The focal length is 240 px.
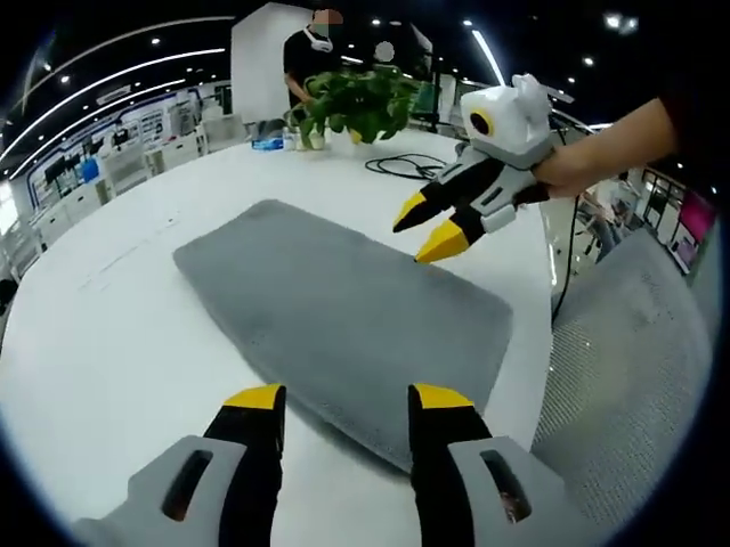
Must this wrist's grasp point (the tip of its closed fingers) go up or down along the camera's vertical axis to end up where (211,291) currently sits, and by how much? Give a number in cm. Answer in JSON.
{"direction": "up", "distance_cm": 3.6}

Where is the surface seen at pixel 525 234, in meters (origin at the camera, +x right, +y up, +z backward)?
(0.322, 0.082, -0.378)

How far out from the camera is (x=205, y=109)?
2.191m

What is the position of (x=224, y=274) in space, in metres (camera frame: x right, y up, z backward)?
(-0.148, 0.003, -0.239)

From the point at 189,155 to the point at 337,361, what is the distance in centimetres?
278.0

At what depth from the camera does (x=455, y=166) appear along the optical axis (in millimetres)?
220

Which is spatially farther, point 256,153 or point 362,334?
point 256,153

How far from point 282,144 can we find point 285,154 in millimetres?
108

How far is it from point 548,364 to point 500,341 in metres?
0.067

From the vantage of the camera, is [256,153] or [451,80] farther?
[451,80]

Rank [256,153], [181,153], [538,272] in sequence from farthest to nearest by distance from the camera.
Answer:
[181,153] > [256,153] > [538,272]

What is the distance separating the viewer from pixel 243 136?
223.8 centimetres

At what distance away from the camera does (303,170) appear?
1.765ft

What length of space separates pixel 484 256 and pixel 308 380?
27.6 cm

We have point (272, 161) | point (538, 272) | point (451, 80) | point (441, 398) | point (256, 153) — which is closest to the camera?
point (441, 398)

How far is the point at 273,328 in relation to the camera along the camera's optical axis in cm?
19.2

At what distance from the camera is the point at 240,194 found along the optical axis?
42.1cm

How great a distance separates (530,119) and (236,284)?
312 millimetres

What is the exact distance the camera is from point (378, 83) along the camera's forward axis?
1.566 ft

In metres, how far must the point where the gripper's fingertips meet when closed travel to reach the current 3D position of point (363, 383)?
0.046

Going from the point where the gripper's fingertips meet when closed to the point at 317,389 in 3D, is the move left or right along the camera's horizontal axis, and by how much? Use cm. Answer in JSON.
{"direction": "left", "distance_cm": 2.6}

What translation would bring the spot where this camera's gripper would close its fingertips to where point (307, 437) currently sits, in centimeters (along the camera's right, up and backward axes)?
(-3.1, -5.5, -0.8)

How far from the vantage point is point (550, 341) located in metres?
0.198

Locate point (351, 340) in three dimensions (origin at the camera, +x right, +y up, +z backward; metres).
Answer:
(-0.005, -0.051, -0.190)

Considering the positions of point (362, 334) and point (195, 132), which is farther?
point (195, 132)

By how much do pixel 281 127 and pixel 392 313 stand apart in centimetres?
79.4

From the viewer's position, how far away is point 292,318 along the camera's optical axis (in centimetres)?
20.3
